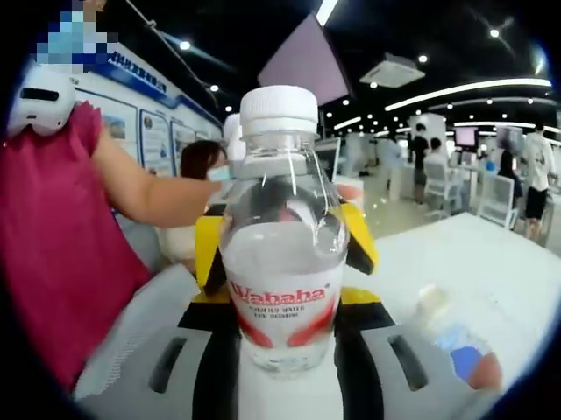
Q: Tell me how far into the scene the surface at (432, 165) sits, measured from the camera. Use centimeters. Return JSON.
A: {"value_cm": 209}
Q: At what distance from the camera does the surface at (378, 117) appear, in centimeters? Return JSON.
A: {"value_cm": 414}
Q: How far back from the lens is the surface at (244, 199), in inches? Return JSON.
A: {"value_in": 3}
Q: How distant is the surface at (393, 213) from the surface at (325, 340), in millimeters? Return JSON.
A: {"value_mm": 3396}
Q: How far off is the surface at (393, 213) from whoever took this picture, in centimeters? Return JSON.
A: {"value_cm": 289}
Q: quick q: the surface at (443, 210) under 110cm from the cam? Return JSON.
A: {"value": false}
